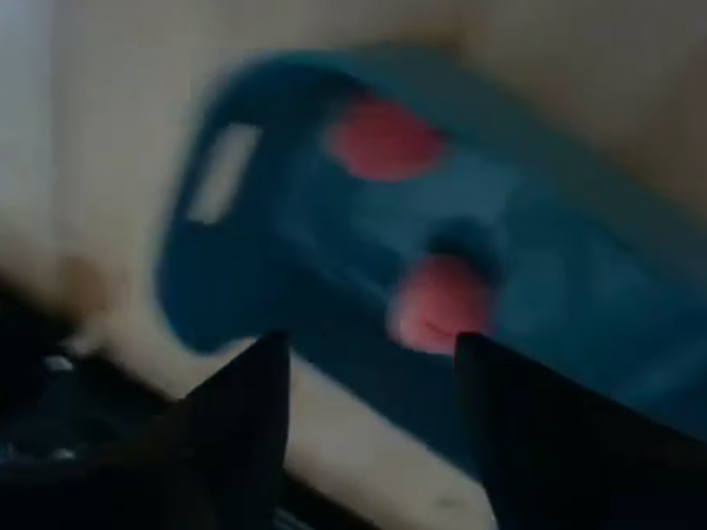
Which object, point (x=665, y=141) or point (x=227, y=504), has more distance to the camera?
Point (x=665, y=141)

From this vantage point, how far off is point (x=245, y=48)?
163 millimetres

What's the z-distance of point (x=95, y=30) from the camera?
179 millimetres

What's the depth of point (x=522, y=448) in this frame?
79 millimetres

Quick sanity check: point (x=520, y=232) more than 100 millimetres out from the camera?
Yep

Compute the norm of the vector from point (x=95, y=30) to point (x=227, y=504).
177 millimetres

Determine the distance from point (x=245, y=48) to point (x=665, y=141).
120 millimetres

